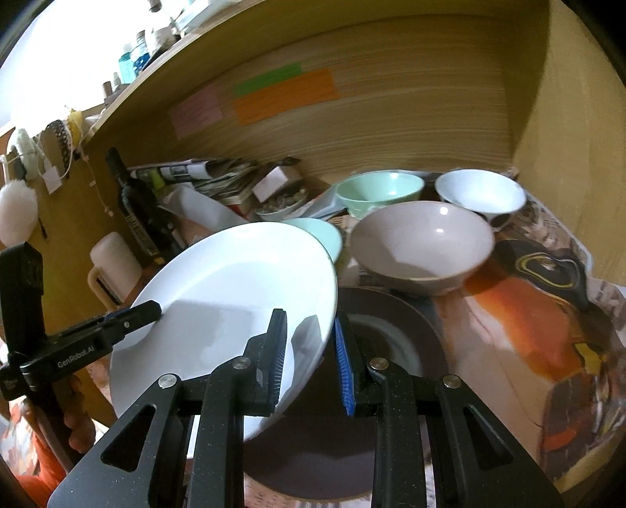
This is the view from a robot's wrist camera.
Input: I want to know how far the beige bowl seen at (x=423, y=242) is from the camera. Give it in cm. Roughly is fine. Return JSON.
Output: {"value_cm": 28}
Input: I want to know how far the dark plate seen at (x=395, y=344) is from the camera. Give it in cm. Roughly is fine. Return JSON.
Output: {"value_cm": 18}
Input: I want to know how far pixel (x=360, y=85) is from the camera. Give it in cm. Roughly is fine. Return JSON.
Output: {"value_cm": 33}
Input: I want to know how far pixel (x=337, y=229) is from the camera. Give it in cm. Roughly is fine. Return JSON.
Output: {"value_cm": 35}
